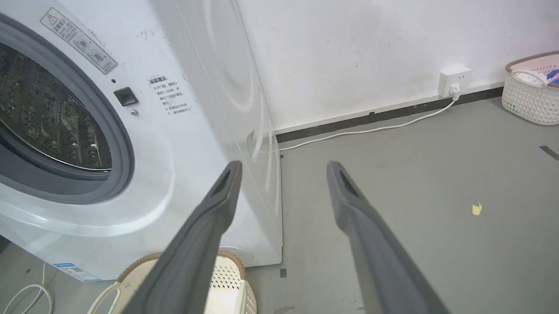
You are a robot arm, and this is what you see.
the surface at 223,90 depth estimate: 34.8 centimetres
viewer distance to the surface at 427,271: 44.5 centimetres
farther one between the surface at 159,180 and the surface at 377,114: The surface at 377,114
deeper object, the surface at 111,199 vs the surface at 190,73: The surface at 111,199
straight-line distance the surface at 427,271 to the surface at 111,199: 65.7 centimetres
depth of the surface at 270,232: 44.8 centimetres
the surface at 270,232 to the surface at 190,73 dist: 33.9 centimetres
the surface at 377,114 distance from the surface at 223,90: 68.2 centimetres
